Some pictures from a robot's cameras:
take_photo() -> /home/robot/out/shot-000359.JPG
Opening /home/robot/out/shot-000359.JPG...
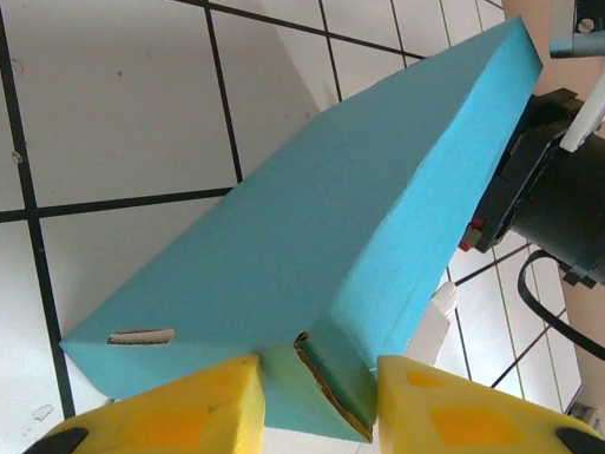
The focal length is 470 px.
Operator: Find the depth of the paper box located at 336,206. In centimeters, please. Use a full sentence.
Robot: The distance between the lens and the paper box located at 336,206 is 12.9 cm.
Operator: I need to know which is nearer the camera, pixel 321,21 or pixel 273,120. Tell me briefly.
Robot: Depth-wise, of pixel 321,21 and pixel 273,120, the nearer is pixel 273,120.
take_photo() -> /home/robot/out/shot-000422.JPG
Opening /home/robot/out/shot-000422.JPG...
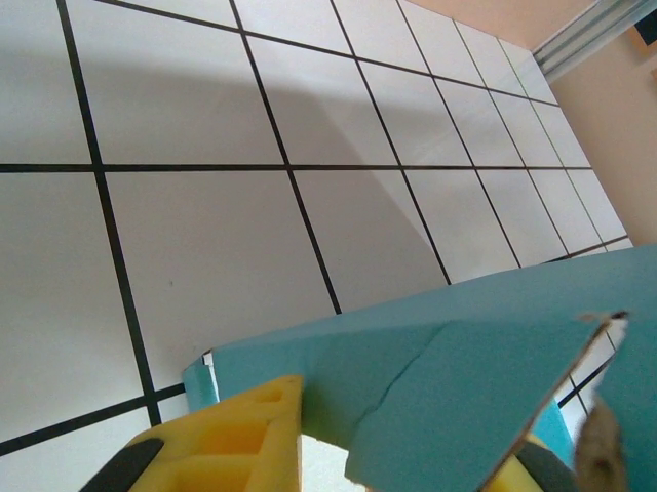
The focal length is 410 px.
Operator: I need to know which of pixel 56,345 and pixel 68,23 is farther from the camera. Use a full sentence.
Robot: Checking pixel 56,345 against pixel 68,23, the farther from the camera turns out to be pixel 68,23.
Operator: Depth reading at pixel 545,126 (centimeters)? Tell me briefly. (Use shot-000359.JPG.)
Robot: Pixel 545,126 sits 18.4 cm from the camera.
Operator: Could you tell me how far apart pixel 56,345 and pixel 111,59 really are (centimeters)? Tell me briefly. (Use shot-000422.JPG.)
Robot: As the crow flies, pixel 56,345 to pixel 111,59 is 14.0 cm.
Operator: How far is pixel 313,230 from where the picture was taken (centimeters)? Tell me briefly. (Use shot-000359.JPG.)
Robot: In camera coordinates, pixel 313,230 has a depth of 12.4 cm.
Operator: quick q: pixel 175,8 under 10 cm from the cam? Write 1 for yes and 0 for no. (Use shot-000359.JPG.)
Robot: 0
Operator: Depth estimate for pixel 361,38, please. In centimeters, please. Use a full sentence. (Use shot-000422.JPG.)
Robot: As far as I can tell, pixel 361,38 is 33.7 cm from the camera.
